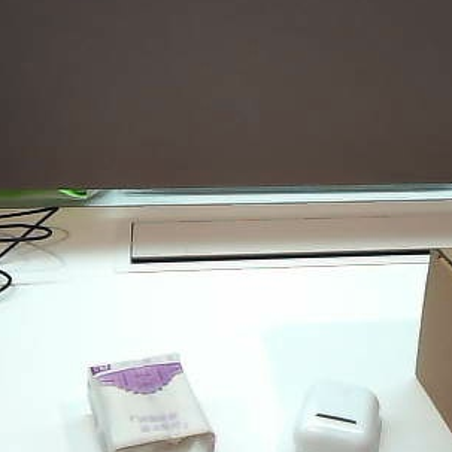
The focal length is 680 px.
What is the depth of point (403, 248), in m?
0.606
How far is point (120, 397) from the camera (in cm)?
35.3
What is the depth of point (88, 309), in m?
0.494
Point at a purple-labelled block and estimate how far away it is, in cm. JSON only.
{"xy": [149, 422], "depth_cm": 33.8}
